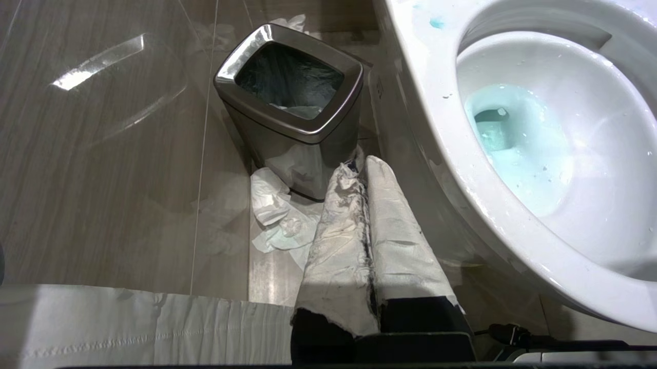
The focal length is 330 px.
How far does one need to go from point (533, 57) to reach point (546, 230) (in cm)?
36.1

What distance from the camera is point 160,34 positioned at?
0.428m

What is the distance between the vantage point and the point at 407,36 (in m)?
0.370

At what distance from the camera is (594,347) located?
0.414m

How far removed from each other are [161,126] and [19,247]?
22.8 centimetres

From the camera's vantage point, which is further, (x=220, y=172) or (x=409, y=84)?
(x=220, y=172)

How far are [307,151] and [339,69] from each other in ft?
0.483

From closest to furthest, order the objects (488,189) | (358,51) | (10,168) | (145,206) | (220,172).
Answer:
(10,168), (488,189), (145,206), (220,172), (358,51)

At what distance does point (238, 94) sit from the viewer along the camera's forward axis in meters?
0.518

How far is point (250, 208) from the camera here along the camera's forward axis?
0.719 metres

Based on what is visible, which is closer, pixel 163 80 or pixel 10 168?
pixel 10 168

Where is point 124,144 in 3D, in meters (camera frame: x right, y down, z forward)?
(-0.218, -0.045, 0.350)

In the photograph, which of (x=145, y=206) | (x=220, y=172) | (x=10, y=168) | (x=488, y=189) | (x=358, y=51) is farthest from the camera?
(x=358, y=51)

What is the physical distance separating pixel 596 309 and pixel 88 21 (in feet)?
1.678

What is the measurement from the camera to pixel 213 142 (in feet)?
1.840

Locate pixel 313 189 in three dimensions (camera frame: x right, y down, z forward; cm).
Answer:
(-3.7, 0.5, 66.5)

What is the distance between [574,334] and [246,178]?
71.4 centimetres

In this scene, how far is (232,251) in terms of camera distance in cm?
61.2

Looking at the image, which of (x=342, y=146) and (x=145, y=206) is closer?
(x=145, y=206)

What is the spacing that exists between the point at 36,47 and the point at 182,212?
9.63 inches

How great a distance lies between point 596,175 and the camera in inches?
17.81

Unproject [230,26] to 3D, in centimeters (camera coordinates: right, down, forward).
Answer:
(-20.4, -32.3, 67.1)

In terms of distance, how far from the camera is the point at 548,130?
0.514 metres
